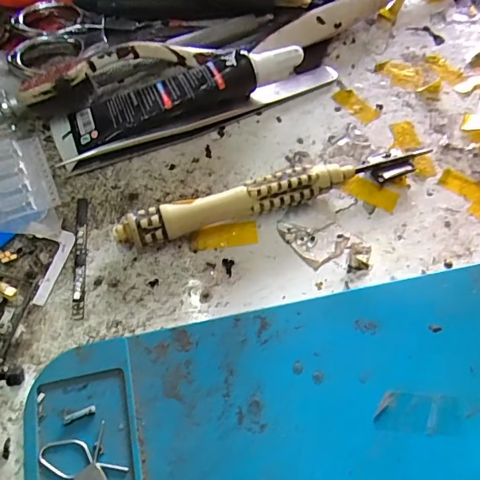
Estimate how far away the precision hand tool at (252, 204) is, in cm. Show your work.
Opposite edges: (115, 236), (432, 149)
Real size across the view ≈ 12.7 cm
Size in pixels = √((432 − 115)² + (236 − 149)²) = 329 px
Focal length ≈ 440 px
Distance from the camera = focal length × real size ÷ size in pixels = 440 × 12.7 ÷ 329 = 17.0 cm
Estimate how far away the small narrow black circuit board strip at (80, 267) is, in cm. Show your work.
Opposite edges: (83, 198), (77, 320)
Real size across the view ≈ 4.5 cm
Size in pixels = √((83 − 77)² + (320 − 198)²) = 122 px
Distance from the camera = focal length × real size ÷ size in pixels = 440 × 4.5 ÷ 122 = 16.2 cm
